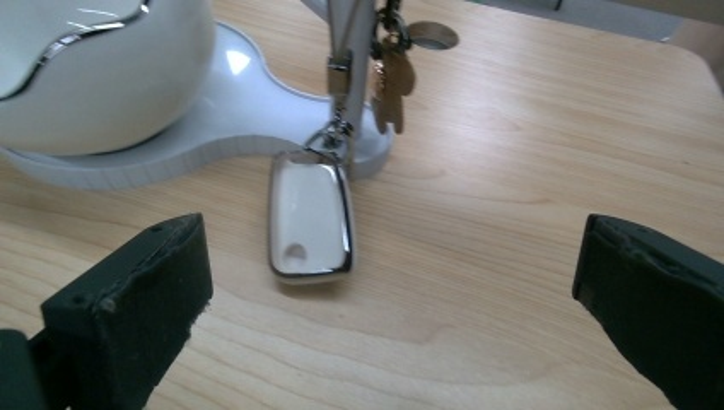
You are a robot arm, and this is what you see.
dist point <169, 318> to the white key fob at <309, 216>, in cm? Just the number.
10.5
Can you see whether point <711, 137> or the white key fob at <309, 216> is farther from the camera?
point <711, 137>
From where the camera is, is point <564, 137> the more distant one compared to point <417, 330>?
Yes.
